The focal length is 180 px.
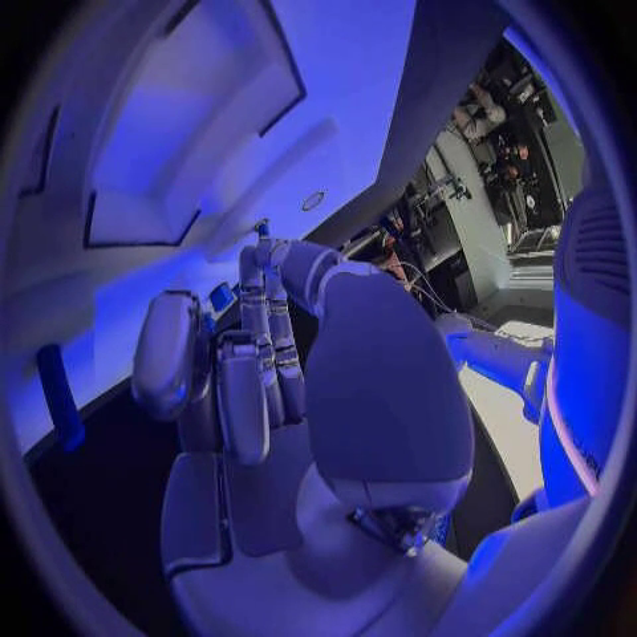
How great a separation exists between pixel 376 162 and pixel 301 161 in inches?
4.57

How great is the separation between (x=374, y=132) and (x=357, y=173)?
2.12 inches

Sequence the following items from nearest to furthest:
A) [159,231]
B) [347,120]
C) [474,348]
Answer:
1. [159,231]
2. [347,120]
3. [474,348]

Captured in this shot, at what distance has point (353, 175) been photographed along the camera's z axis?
162 millimetres

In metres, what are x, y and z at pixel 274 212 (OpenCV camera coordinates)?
(-0.032, -0.064, 0.127)

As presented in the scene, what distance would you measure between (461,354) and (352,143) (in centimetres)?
47.6

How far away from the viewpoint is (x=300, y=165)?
3.87 inches

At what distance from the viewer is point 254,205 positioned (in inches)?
4.01

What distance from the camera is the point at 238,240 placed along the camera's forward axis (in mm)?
127

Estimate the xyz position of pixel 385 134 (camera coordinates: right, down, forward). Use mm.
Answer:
(62, -128, 118)

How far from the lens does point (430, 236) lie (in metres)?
1.199

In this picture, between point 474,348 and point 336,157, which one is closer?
point 336,157

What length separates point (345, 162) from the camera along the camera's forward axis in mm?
129

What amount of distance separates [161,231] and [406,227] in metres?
0.621

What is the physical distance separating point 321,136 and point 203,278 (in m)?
0.127

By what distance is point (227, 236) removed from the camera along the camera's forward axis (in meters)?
0.113

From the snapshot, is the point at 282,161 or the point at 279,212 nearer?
the point at 282,161

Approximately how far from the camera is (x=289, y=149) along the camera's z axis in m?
0.080

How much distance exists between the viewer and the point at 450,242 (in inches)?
46.56

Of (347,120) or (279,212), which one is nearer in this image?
(347,120)

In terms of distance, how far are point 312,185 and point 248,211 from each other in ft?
0.187

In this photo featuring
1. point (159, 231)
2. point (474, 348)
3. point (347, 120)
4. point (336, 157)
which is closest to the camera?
point (159, 231)

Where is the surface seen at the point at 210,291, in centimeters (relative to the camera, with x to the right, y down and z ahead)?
(-10.9, -2.2, 16.7)
